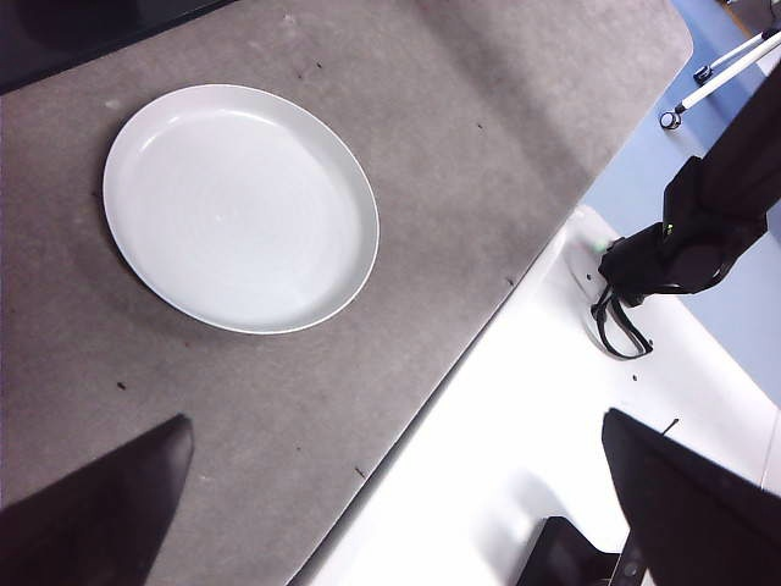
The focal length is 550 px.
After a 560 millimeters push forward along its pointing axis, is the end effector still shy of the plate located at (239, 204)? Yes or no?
no
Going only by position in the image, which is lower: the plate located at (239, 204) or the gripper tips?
the gripper tips
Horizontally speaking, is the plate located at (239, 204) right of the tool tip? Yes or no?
no
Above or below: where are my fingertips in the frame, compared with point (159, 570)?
above
